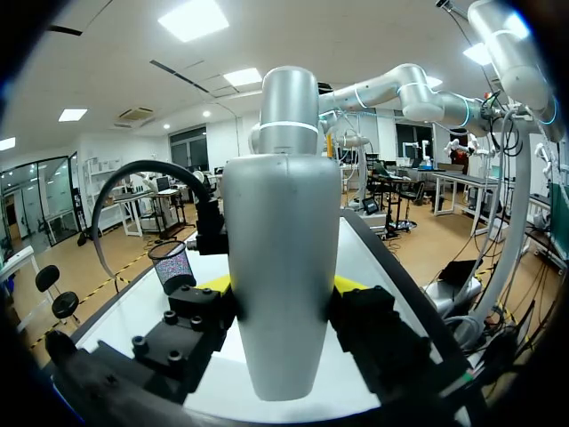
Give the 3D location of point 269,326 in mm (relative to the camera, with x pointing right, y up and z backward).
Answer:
(-7, -58, -79)

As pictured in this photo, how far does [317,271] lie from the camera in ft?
0.26

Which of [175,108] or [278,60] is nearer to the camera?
[278,60]

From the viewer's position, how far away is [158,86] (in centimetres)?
220.9

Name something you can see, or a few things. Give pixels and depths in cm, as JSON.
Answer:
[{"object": "probe", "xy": [282, 223], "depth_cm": 7.2}]

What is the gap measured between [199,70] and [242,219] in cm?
329.7

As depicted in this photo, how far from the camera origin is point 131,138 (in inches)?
152.55

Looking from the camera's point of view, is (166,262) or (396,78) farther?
(396,78)

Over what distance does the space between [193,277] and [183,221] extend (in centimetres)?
333.1

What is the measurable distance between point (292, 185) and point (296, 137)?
22.0cm

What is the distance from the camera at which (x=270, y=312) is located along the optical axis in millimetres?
78

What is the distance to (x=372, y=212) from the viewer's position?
2.12m

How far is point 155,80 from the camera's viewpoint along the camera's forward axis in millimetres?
1967

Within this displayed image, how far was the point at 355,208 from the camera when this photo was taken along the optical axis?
7.661ft

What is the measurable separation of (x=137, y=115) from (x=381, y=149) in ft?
21.59

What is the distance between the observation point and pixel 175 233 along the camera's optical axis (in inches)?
110.54

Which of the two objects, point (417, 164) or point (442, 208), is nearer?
point (442, 208)

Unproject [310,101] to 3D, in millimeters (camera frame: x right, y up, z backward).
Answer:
(43, 173, -270)
